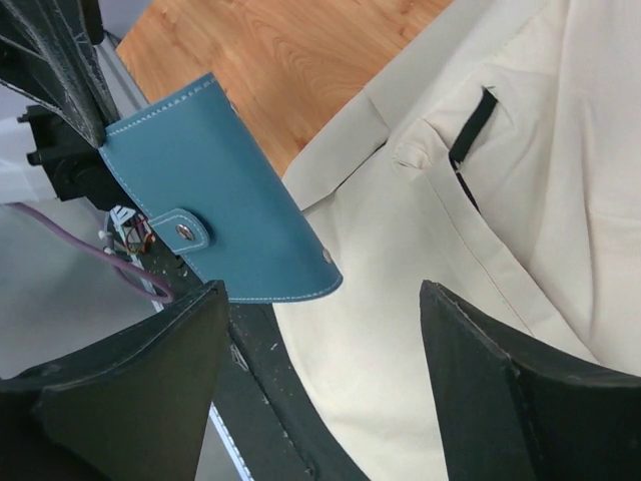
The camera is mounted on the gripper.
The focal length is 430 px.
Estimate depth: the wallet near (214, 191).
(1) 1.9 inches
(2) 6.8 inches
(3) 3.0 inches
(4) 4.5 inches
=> 2
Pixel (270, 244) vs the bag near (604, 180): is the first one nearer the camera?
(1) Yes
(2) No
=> 1
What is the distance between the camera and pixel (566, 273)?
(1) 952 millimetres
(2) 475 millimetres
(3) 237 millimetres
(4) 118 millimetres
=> 3
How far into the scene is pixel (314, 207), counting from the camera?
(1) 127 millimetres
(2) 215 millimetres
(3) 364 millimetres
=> 3
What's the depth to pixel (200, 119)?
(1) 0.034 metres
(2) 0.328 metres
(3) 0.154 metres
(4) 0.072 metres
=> 3
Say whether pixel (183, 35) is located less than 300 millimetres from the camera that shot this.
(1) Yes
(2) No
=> 2
